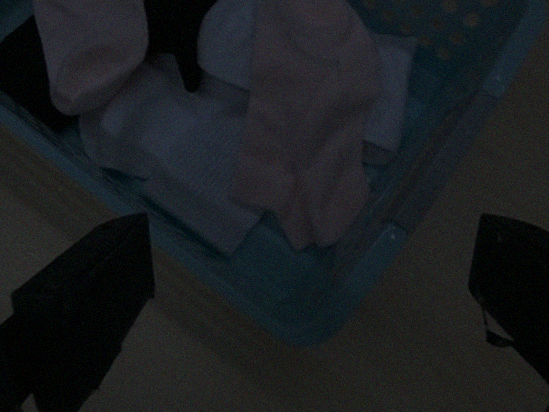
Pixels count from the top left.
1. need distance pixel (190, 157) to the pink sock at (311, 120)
75 mm
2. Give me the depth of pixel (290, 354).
223 mm
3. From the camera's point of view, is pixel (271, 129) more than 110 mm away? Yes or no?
yes
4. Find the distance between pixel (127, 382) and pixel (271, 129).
170 mm
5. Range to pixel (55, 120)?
233 mm
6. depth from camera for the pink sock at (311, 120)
217 mm
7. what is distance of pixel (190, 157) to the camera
227 mm
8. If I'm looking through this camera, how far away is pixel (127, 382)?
217 mm
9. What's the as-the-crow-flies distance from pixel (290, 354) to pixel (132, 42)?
206 mm
